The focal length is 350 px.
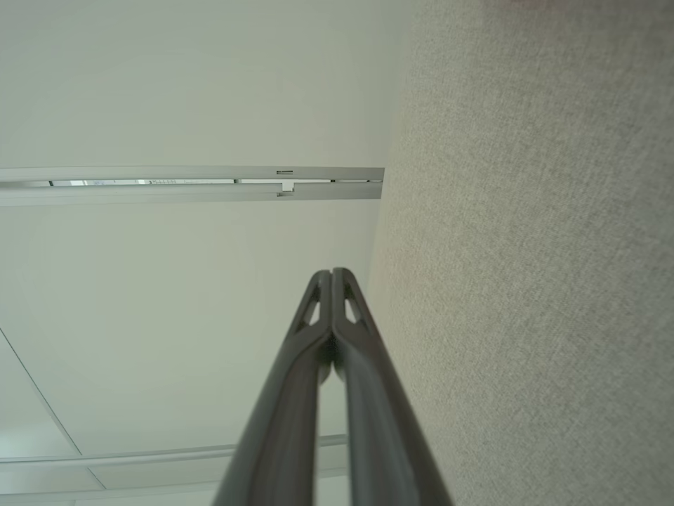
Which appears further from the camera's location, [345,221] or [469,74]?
[345,221]

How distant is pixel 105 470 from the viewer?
1153mm

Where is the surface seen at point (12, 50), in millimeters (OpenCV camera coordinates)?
(-575, -359, 555)

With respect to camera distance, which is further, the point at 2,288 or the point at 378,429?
the point at 2,288

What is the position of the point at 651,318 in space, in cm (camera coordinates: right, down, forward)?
(11.6, 2.4, 12.9)

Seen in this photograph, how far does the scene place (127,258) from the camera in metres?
0.782

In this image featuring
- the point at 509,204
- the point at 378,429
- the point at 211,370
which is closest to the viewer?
the point at 378,429

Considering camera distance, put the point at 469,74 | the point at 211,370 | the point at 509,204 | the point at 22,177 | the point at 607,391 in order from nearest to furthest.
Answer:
1. the point at 607,391
2. the point at 509,204
3. the point at 469,74
4. the point at 22,177
5. the point at 211,370

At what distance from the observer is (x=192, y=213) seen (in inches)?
29.80

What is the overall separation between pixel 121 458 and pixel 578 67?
5.001 ft

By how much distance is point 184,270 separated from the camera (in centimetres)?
82.5

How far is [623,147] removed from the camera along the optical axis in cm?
13.7

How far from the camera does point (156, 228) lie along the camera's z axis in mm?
759

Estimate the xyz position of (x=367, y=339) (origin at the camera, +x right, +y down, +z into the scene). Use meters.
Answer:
(0.007, 0.019, 0.078)

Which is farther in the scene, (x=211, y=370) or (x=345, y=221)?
(x=211, y=370)

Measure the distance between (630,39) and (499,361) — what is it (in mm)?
169

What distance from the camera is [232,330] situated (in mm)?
942

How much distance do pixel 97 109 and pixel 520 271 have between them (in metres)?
0.763

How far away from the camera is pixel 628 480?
13.9cm

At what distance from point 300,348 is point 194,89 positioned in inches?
27.66

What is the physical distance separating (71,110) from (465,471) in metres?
0.823

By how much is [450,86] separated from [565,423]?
9.28 inches

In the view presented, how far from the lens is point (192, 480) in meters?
1.261
